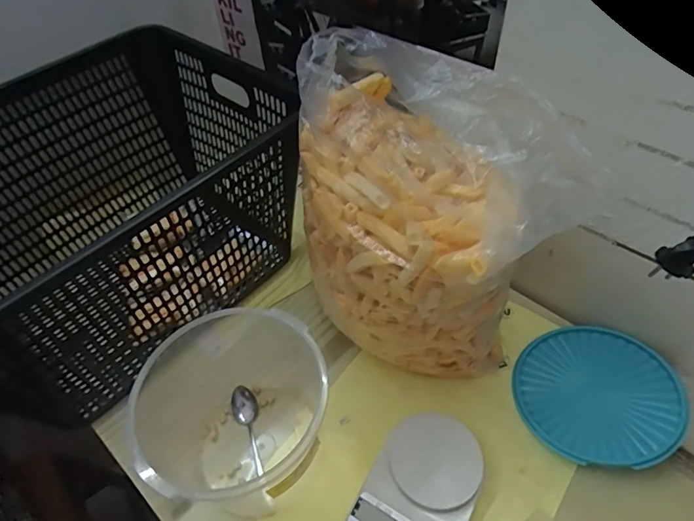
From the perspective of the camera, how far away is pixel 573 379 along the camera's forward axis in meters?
0.662

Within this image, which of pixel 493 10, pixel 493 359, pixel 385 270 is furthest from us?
pixel 493 359

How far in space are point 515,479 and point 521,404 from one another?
103 millimetres

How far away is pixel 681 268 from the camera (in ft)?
1.387

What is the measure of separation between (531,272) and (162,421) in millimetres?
599

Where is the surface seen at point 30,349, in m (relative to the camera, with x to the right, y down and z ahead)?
(-0.341, 0.096, 0.500)

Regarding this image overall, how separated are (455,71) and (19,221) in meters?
0.763

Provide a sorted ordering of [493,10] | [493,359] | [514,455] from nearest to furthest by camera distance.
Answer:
[493,10]
[514,455]
[493,359]

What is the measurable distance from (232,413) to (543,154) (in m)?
0.532

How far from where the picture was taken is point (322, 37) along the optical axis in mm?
463

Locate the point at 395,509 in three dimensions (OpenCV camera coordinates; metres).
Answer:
(0.060, 0.306, 0.570)

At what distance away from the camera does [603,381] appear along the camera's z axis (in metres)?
0.648

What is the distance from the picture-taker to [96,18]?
0.805 meters

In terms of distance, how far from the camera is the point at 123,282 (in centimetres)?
54.9

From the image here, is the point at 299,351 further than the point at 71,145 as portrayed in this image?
No

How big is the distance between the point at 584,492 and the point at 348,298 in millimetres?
389

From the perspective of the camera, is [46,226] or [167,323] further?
[46,226]

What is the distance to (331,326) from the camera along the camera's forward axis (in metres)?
0.773

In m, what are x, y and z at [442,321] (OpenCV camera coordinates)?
(0.111, 0.070, 0.538)

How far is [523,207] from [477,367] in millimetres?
305

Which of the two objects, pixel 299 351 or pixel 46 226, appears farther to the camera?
pixel 46 226

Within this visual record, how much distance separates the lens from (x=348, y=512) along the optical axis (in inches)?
22.79

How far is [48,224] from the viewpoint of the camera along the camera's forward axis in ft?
2.753
